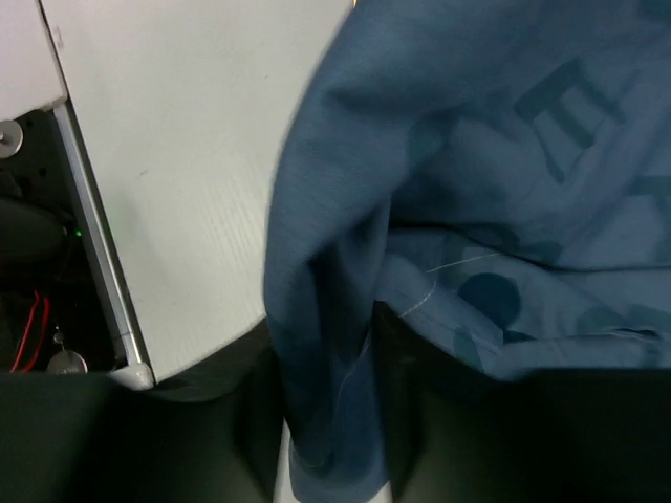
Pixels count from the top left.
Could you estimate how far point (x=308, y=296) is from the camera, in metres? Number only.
0.101
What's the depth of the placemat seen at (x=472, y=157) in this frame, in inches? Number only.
7.7
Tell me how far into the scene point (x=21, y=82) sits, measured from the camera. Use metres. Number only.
0.306
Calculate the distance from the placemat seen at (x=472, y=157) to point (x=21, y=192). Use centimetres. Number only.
30.2
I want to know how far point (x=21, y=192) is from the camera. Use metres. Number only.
0.289
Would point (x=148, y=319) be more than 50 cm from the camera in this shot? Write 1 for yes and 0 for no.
0
